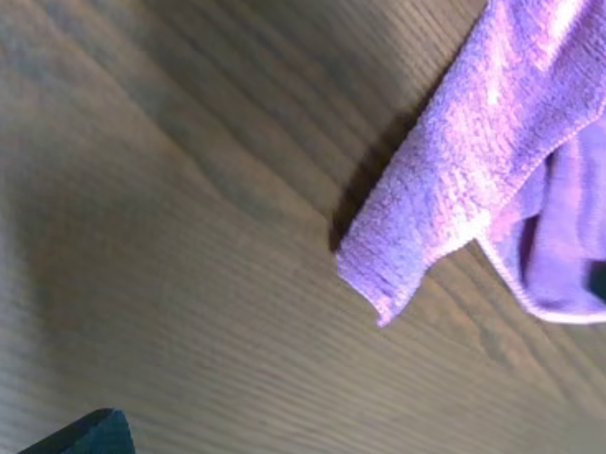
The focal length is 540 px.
At what distance from the camera does the surface at (387, 356) appear? Roughly is fine. Spell it out.
Two hundred forty-eight millimetres
Looking at this photo, what's the depth of the surface at (284, 249)? Roughly is fine. Spell it out.
Two hundred nineteen millimetres
From the camera's point of view, is the surface at (544, 97) or the surface at (170, 313) farther away?
The surface at (544, 97)
Find the distance between the surface at (372, 99) and the camera. Roughly is fine. Spell it out.
Two hundred forty-one millimetres
Less than 150 millimetres between the lens and the surface at (522, 160)? Return a boolean.
False
